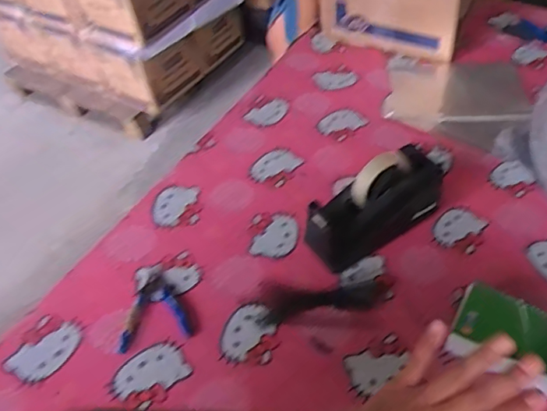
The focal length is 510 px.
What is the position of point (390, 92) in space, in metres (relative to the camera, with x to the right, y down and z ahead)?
(0.234, -0.224, 0.990)

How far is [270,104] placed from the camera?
1002 mm

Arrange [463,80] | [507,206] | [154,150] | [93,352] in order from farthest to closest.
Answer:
[154,150]
[463,80]
[507,206]
[93,352]

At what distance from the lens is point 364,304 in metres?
0.684

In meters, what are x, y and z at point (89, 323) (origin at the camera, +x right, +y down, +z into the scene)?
(-0.232, 0.154, 0.727)

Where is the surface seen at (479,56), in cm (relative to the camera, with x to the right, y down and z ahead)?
(45.8, -33.2, 107.5)

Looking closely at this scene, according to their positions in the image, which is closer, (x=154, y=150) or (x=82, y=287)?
(x=82, y=287)

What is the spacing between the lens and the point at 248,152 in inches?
36.04

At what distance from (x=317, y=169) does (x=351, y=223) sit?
0.582 ft

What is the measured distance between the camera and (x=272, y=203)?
829 mm

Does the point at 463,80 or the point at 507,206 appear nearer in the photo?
the point at 507,206

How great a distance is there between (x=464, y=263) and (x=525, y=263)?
3.57 inches

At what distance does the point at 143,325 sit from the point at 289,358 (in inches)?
7.61

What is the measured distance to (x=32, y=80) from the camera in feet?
8.804

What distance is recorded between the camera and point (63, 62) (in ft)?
8.210

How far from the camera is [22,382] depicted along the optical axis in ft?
2.269

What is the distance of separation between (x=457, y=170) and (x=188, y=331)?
0.491m

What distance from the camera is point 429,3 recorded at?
98.2 cm

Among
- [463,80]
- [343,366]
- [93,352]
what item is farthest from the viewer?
[463,80]

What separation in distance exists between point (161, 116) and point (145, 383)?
6.922 ft

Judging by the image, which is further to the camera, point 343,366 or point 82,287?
point 82,287

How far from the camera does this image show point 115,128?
249.8 cm

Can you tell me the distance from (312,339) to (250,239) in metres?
0.195
